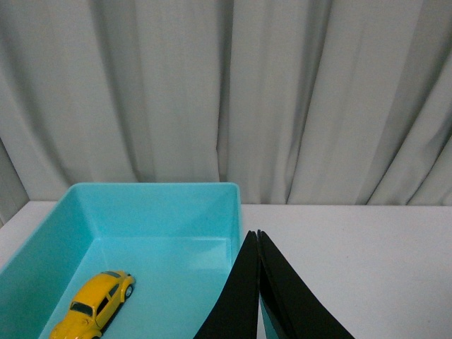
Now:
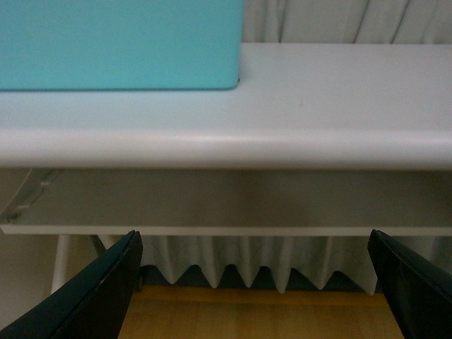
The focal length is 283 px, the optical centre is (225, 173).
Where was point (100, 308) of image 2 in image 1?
on the gripper
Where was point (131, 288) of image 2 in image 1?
on the gripper
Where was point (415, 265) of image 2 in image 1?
on the gripper
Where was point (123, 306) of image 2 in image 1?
on the gripper
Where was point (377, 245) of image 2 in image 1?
on the gripper
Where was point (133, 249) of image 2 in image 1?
on the gripper
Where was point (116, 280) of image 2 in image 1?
on the gripper
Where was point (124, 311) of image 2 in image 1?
on the gripper
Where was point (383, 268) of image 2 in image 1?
on the gripper
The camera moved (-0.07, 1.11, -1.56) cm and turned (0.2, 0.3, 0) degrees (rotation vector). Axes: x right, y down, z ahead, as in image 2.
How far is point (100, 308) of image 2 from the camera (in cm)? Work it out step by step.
Same point in image 1: it moves with the camera, so can't triangulate
Estimated depth ≈ 7.4 cm
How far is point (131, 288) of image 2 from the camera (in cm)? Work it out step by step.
Same point in image 1: it moves with the camera, so can't triangulate
Estimated depth ≈ 9.1 cm
